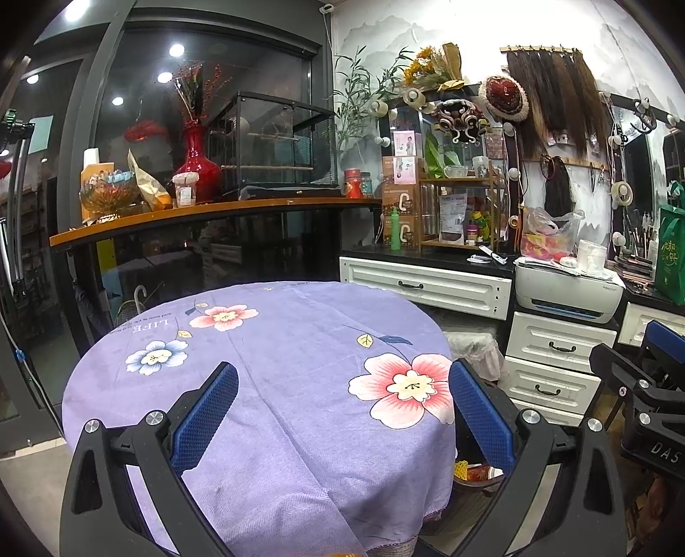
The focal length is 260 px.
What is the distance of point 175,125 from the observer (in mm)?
1025

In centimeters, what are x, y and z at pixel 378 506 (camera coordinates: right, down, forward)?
(3.1, 19.7, 17.4)

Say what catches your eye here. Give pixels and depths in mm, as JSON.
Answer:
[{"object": "round table", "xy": [266, 343], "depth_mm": 450}]

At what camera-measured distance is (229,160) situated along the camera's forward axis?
3.246 ft

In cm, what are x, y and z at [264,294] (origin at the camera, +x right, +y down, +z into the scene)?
(-22.5, 1.9, 72.7)

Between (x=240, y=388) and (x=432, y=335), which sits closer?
(x=240, y=388)

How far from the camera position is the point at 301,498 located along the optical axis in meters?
0.169

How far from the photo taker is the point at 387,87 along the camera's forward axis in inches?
46.96

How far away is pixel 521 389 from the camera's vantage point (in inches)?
30.55

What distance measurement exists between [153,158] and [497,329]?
6.810ft

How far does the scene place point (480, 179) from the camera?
2.869ft

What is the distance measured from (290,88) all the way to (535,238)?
1.901 metres

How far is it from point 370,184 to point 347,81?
2.441 ft

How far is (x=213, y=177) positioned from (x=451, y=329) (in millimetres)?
1207

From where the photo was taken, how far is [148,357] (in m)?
0.378

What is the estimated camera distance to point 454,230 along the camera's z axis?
1059 millimetres

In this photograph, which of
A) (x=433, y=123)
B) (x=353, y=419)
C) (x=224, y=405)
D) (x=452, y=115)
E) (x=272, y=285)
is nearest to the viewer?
(x=224, y=405)

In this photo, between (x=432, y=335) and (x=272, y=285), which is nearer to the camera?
(x=432, y=335)
